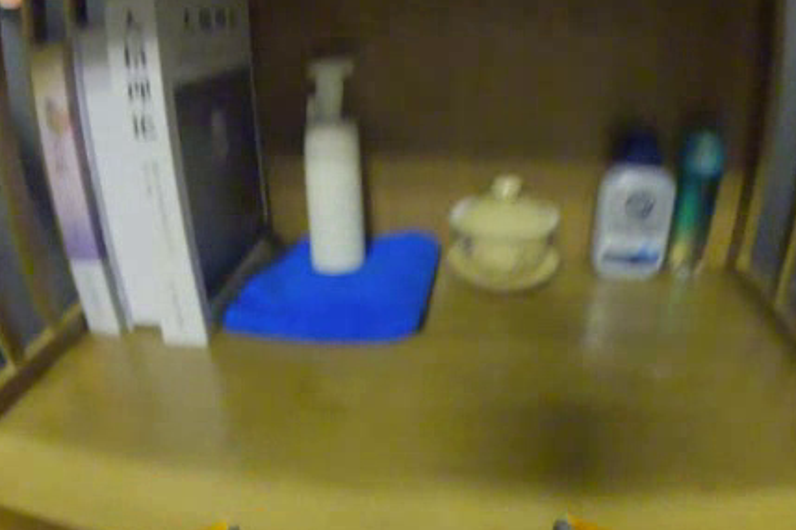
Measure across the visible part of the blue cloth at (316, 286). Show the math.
Physical span: about 13.3 cm
Edges: (245, 286), (431, 286)
Apparent span = 431 - 245 = 186 px
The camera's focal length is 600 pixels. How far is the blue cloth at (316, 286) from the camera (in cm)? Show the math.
Distance from the camera = focal length * physical span / apparent span = 600 * 13.3 / 186 = 42.9 cm
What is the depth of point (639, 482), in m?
0.268
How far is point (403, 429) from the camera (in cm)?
31.6
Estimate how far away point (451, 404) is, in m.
0.334
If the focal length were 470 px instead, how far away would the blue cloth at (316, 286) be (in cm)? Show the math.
Distance from the camera = focal length * physical span / apparent span = 470 * 13.3 / 186 = 33.6 cm
